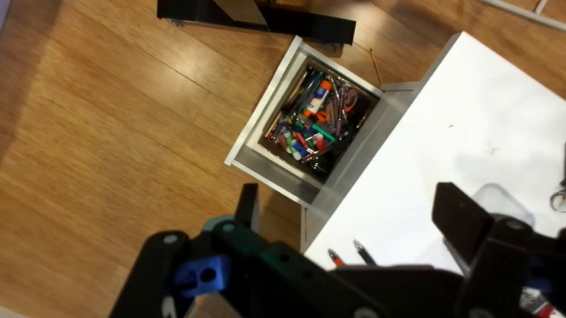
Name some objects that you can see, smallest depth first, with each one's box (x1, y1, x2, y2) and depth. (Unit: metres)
- black pen: [353, 239, 377, 266]; 0.490 m
- scissors: [338, 85, 358, 117]; 0.759 m
- white drawer: [225, 37, 404, 208]; 0.810 m
- black metal stand: [157, 0, 356, 45]; 0.993 m

